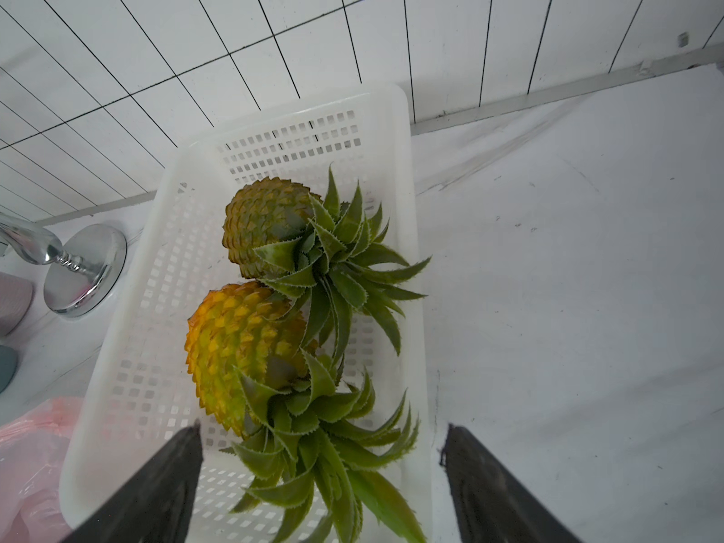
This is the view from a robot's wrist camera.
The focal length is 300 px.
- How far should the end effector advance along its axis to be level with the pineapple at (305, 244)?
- 13.8 centimetres
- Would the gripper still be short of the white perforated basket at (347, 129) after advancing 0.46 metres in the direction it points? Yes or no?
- no
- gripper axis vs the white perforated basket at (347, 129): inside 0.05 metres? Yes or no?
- no
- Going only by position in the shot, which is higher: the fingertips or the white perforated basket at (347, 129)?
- the white perforated basket at (347, 129)
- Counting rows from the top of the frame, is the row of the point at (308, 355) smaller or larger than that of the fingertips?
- smaller
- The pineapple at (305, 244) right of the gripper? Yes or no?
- no
